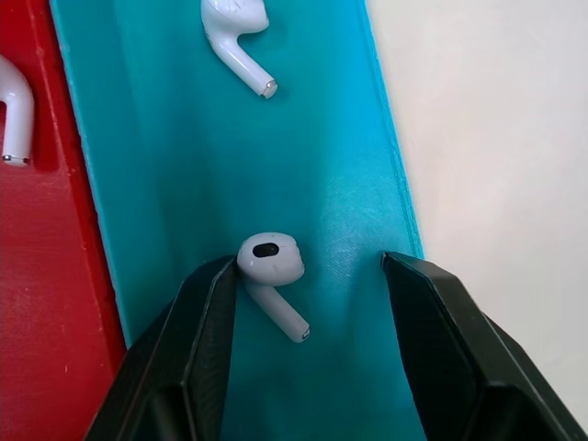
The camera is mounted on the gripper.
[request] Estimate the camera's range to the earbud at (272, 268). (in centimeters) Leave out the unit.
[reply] 9.1
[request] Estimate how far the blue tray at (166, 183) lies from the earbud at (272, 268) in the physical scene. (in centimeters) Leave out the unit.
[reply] 3.7
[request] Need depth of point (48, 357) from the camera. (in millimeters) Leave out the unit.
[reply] 88
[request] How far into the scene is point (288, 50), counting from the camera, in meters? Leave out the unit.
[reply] 0.104
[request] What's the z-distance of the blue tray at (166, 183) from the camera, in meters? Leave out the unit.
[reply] 0.098
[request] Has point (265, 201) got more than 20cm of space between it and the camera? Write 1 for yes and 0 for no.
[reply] 0
